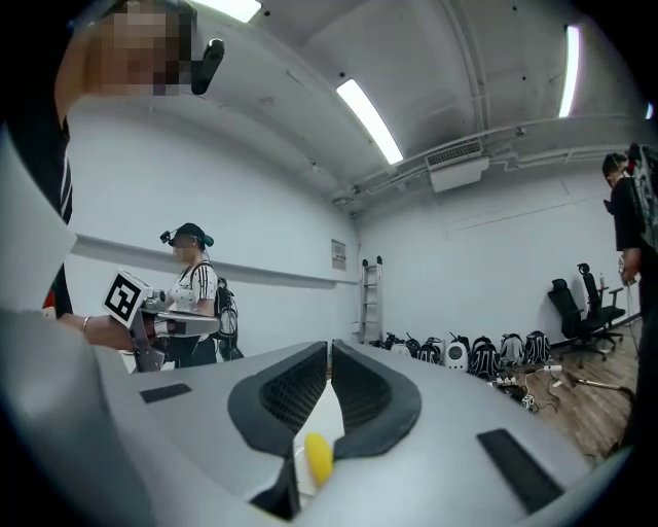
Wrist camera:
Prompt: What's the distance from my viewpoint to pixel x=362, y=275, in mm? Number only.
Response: 3212

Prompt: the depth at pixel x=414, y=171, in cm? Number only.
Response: 229.5

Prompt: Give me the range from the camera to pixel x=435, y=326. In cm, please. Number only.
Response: 220.4

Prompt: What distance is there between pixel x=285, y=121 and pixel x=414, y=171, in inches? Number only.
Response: 87.7

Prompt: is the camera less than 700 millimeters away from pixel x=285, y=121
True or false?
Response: False

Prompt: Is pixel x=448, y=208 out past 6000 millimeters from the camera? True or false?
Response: False

